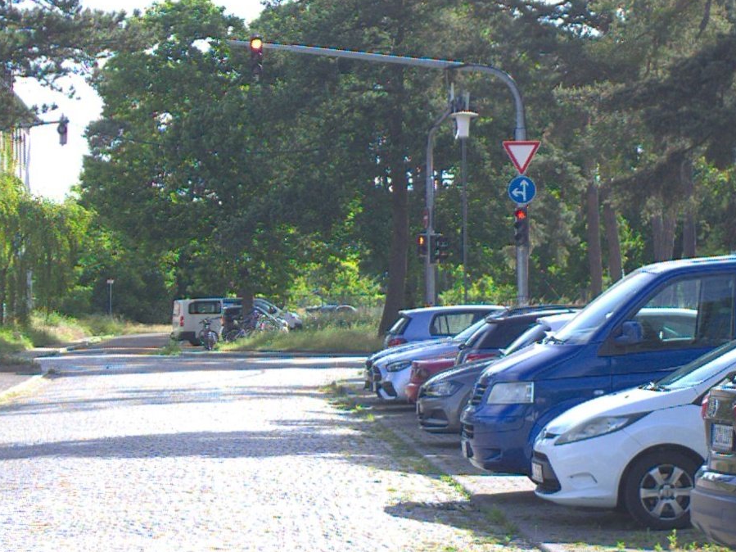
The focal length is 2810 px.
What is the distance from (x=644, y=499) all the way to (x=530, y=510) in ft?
5.80

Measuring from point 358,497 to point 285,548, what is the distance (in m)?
4.81

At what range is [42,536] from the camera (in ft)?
60.9

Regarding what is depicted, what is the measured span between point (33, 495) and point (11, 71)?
41939 millimetres

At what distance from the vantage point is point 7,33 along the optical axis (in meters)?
61.0

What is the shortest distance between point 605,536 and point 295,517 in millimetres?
2308

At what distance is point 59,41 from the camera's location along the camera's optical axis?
63969 millimetres

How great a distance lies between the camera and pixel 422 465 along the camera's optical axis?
1104 inches

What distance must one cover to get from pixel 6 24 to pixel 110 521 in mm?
46811

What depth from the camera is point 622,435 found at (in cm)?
1999

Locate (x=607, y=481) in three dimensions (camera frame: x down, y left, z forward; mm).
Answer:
(1443, -1694, 19894)

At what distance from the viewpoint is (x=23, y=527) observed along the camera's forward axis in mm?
19113

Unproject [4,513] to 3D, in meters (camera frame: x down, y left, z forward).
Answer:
(1.74, 2.68, 20.61)

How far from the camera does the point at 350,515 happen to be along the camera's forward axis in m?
21.0

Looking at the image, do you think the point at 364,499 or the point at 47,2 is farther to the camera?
the point at 47,2

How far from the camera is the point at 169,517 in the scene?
19.9 m

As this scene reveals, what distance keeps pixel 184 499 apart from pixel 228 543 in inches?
145

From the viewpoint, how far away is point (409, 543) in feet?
60.7

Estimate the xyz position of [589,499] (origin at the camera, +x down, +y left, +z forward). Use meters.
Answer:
(1.57, -1.57, 19.95)
